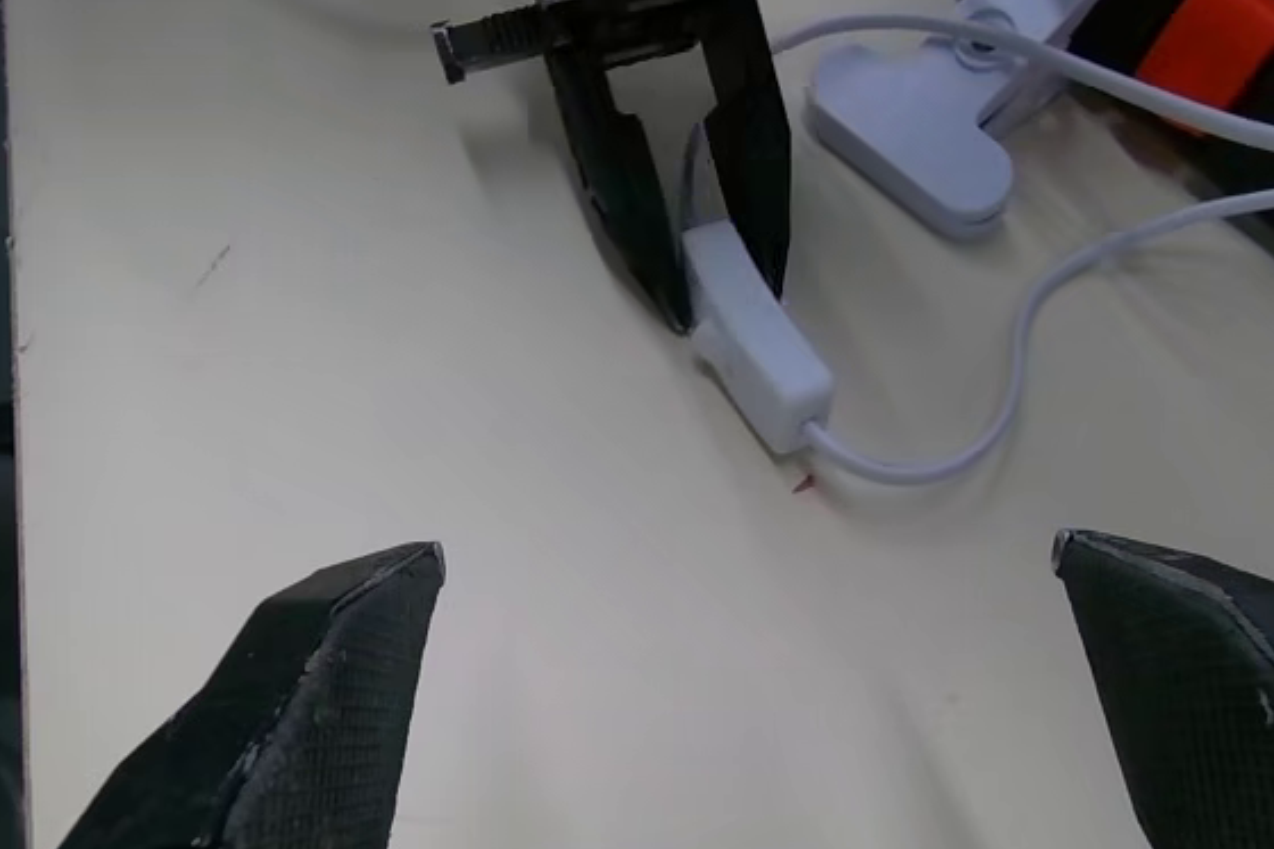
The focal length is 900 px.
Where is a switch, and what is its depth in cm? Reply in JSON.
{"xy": [763, 335], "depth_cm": 20.2}
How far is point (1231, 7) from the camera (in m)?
0.252
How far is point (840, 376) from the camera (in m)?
0.233
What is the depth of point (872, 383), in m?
0.233
